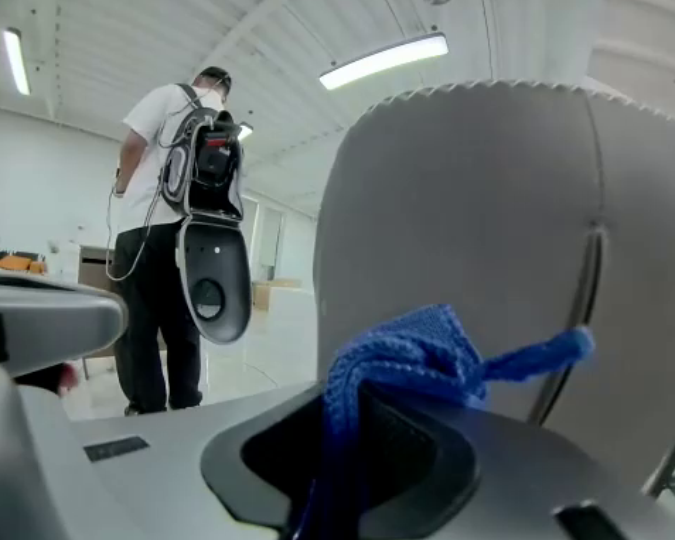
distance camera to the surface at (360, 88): 203.3 centimeters
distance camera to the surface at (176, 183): 56.4 centimeters
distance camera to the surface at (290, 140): 321.0 centimeters
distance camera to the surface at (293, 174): 430.2 centimeters
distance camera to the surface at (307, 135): 303.8 centimeters
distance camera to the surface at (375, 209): 13.0 centimeters
